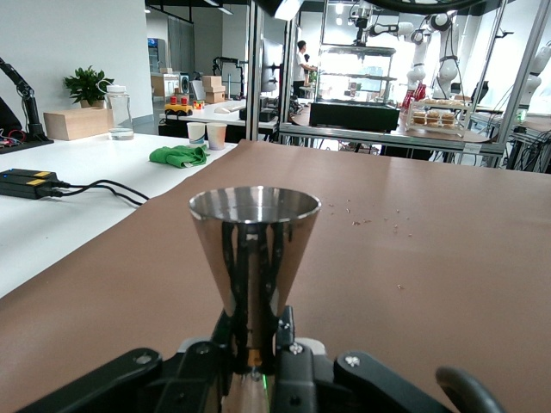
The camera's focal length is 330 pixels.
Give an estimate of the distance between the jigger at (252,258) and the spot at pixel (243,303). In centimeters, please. Measured point to point, the jigger at (252,258) and the spot at pixel (243,303) are 2.0 centimeters apart.
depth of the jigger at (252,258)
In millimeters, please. In this image, the depth of the jigger at (252,258) is roughly 102 millimeters.
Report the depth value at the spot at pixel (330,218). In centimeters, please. The camera sees the spot at pixel (330,218) at a depth of 67.5 centimeters.
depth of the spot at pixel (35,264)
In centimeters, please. The distance from the camera to the spot at pixel (35,264) is 46.7 centimeters.
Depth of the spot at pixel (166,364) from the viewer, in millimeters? Relative to the camera, the spot at pixel (166,364) sits at a depth of 111 millimeters.
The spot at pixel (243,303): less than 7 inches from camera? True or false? true
